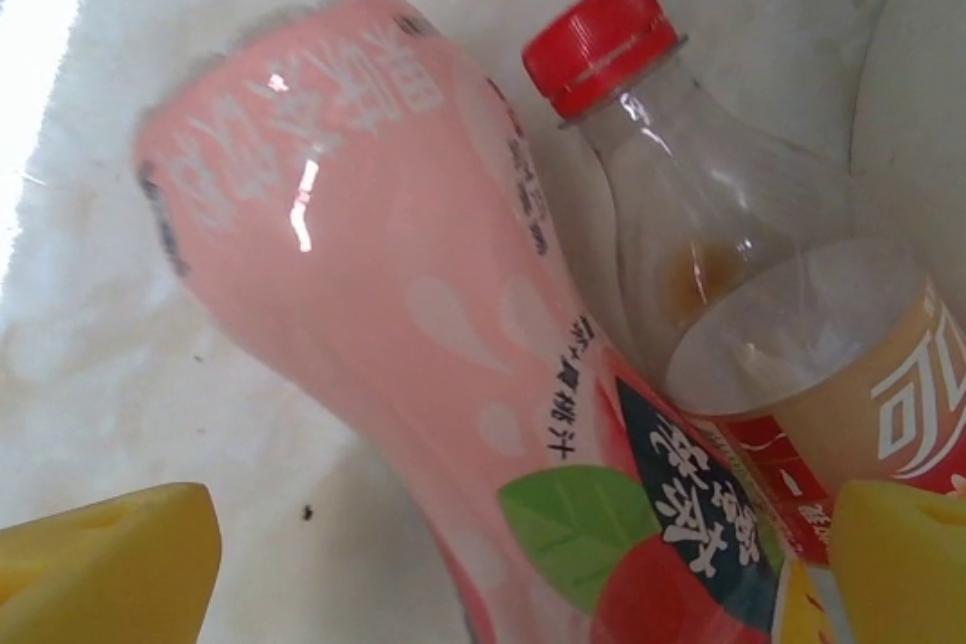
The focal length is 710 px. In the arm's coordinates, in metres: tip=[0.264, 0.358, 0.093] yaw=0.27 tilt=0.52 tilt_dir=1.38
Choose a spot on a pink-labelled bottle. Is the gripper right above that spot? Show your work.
Pink-labelled bottle: pixel (339, 182)
Spot straight below the gripper: (498, 480)
Offset right in the image ≈ -0.024 m
Offset up in the image ≈ 0.046 m
Image right, in the arm's axes = (cos(yaw), sin(yaw)) = (cos(0.27), sin(0.27)) = (0.964, 0.267)
Image up, in the arm's axes = (-sin(yaw), cos(yaw)) = (-0.267, 0.964)
Move = offset right × image right + offset up × image up = -0.024 × (0.964, 0.267) + 0.046 × (-0.267, 0.964) = (-0.035, 0.038) m
Goal = tip + move = (0.264, 0.358) + (-0.035, 0.038) = (0.229, 0.396) m
Length of the move = √((-0.035)² + 0.038²) = 0.052 m
Lined up (within 0.02 m)? 0.052 ≥ 0.02, so no
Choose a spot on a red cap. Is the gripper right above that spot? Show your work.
Red cap: pixel (616, 33)
Spot straight below the gripper: (498, 480)
Offset right in the image ≈ 0.028 m
Offset up in the image ≈ 0.077 m
Image right, in the arm's axes = (cos(yaw), sin(yaw)) = (cos(0.27), sin(0.27)) = (0.964, 0.267)
Image up, in the arm's axes = (-sin(yaw), cos(yaw)) = (-0.267, 0.964)
Move = offset right × image right + offset up × image up = 0.028 × (0.964, 0.267) + 0.077 × (-0.267, 0.964) = (0.006, 0.082) m
Goal = tip + move = (0.264, 0.358) + (0.006, 0.082) = (0.270, 0.440) m
Length of the move = √(0.006² + 0.082²) = 0.082 m
Lined up (within 0.02 m)? 0.082 ≥ 0.02, so no
